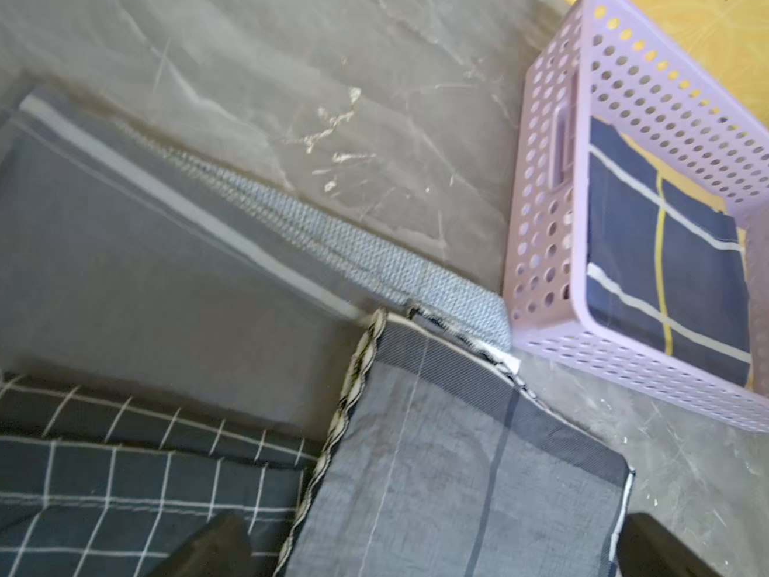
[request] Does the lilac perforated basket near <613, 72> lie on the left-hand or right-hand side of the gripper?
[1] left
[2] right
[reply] 2
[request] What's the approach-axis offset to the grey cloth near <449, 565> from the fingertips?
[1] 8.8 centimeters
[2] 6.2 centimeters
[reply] 2
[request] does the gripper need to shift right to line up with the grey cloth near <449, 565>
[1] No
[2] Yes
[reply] 2
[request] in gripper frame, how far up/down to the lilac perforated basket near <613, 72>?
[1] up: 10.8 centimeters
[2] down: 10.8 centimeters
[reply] 1
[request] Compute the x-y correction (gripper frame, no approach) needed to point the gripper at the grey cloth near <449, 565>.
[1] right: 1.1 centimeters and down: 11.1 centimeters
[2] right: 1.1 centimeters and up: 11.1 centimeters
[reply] 1
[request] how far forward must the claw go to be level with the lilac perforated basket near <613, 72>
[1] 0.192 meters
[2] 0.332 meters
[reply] 2
